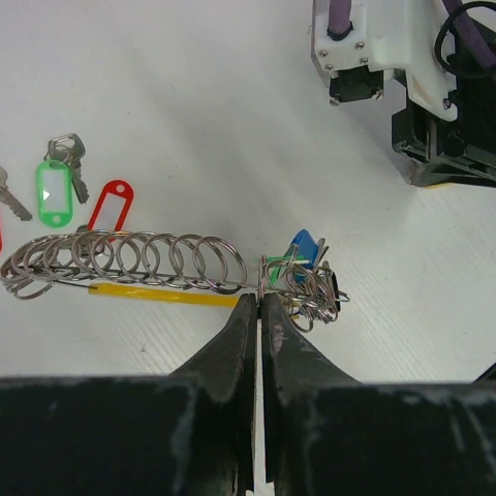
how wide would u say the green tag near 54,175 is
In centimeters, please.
That'd be about 2.3 cm.
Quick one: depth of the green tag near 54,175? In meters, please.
Approximately 0.286 m.
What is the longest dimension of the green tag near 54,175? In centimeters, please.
My estimate is 4.8 cm.
